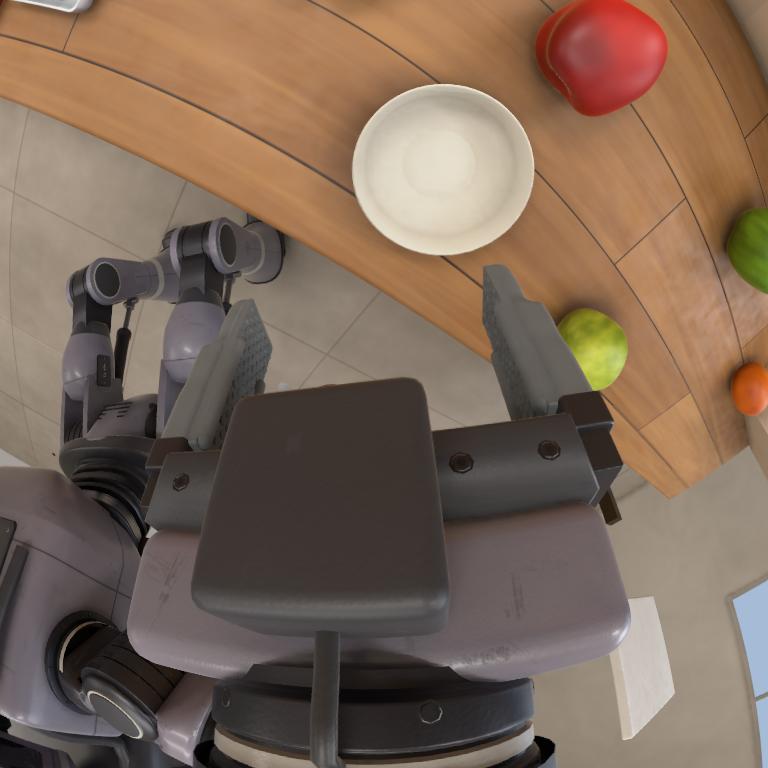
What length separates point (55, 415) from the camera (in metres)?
1.584

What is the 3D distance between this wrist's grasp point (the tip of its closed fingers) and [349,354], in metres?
1.220

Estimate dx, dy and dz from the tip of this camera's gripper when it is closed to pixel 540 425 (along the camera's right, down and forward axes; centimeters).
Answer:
(3.8, 4.1, -8.3)

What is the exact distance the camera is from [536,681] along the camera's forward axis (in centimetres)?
215.0

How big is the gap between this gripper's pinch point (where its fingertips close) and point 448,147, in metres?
0.223

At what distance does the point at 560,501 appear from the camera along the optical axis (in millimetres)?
62

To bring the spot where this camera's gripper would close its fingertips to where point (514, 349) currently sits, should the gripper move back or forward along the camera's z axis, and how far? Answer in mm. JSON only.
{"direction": "back", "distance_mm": 49}

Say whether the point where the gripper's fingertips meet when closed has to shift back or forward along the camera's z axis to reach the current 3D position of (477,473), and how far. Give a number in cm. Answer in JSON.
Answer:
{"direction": "back", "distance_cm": 8.8}

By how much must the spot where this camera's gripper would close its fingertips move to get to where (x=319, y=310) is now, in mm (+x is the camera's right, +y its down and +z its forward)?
(-210, -213, 1072)

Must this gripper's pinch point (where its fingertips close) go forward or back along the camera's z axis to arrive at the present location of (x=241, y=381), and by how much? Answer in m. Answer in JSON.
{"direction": "back", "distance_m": 0.025}

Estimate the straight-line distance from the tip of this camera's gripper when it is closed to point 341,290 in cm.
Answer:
106.3

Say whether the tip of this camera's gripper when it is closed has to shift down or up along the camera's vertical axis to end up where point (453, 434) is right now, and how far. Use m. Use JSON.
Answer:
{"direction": "down", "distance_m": 0.042}

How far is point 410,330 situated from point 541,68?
108.9 cm

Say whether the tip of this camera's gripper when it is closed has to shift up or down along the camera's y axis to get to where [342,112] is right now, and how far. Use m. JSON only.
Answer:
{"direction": "up", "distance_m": 0.199}

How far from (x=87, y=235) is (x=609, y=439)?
1.466 meters

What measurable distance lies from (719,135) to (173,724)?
757mm

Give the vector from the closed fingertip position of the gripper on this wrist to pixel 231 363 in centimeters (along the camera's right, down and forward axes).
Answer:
(-4.6, 2.5, -3.5)

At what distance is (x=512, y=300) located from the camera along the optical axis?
120 millimetres

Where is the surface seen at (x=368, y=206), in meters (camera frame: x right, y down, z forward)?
(-0.013, -0.148, 0.289)

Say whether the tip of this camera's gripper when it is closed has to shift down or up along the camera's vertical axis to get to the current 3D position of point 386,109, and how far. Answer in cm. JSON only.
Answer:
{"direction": "up", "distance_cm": 17.4}
